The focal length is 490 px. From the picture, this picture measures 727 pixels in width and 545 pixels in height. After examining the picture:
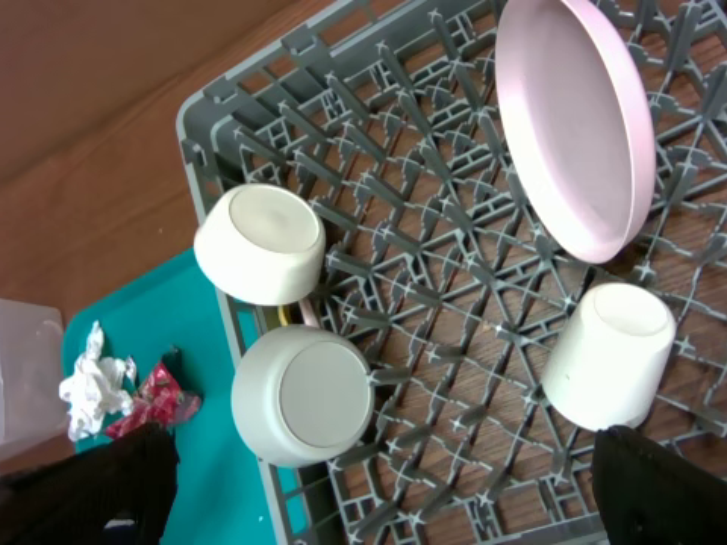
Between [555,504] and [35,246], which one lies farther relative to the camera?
[35,246]

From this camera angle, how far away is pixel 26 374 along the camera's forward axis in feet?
1.970

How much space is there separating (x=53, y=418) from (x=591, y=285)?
2.054 ft

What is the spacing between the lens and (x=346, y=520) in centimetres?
43.4

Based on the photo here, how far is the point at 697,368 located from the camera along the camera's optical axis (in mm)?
355

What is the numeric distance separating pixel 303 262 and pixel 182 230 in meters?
0.252

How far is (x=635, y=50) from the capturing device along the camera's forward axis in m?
0.398

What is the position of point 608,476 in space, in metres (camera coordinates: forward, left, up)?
(0.088, -0.045, -0.037)

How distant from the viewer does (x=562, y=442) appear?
38.2cm

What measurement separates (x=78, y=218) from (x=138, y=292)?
17.3cm

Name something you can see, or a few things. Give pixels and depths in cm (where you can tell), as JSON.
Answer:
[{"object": "rack", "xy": [403, 273]}, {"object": "plate", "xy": [579, 129], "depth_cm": 33.3}]

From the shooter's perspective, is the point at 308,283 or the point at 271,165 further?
the point at 271,165

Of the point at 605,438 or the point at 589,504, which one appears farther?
the point at 589,504

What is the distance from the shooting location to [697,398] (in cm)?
35.0

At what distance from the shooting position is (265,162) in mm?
545

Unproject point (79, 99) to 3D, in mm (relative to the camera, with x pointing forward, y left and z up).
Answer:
(660, 375, 229)

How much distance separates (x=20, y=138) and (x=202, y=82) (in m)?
0.287

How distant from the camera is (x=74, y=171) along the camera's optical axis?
71.1 cm
